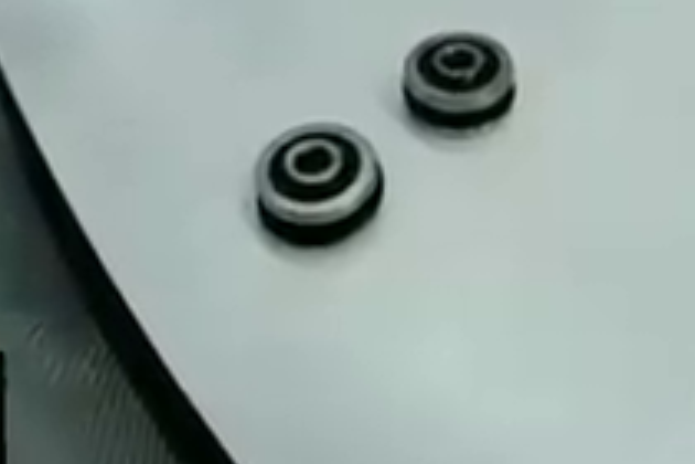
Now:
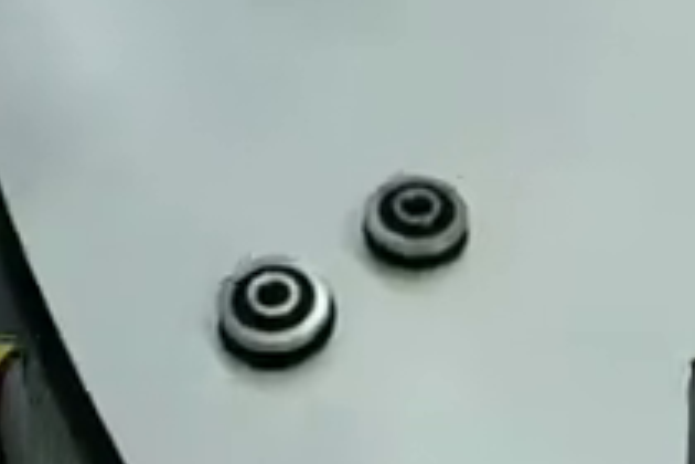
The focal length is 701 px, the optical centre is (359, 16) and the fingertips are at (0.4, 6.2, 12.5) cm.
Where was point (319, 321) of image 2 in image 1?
[365, 187]
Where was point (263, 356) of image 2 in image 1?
[306, 229]
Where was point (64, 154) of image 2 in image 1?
[80, 61]
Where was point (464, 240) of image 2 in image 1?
[511, 94]
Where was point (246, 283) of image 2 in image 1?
[284, 152]
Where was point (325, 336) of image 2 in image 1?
[373, 204]
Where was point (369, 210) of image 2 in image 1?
[408, 69]
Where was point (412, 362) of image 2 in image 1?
[462, 231]
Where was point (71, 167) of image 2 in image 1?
[85, 79]
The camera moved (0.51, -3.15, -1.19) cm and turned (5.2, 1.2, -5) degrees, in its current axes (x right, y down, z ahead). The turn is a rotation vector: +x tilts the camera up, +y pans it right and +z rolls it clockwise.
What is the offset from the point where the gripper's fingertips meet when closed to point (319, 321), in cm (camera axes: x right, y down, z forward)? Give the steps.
Match in image 1: (365, 187)
Lens distortion: too large to triangulate
Depth ≈ 22.9 cm
Right of the camera ≈ -1.4 cm
Down from the camera ≈ 10.7 cm
From the fingertips = (right, down, depth) - fingertips = (-1.4, 10.7, 22.9) - (0.4, 6.2, 12.5) = (-1.8, 4.5, 10.4) cm
If I closed now, would that point be between the fingertips? no
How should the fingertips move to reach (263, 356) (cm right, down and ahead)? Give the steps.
Match in image 1: (306, 229)
Lens distortion: too large to triangulate
Depth ≈ 22.3 cm
Right of the camera ≈ -3.4 cm
Down from the camera ≈ 11.8 cm
From the fingertips = (right, down, depth) - fingertips = (-3.4, 11.8, 22.3) - (0.4, 6.2, 12.5) = (-3.8, 5.6, 9.8) cm
If I closed now, would that point be between the fingertips? no
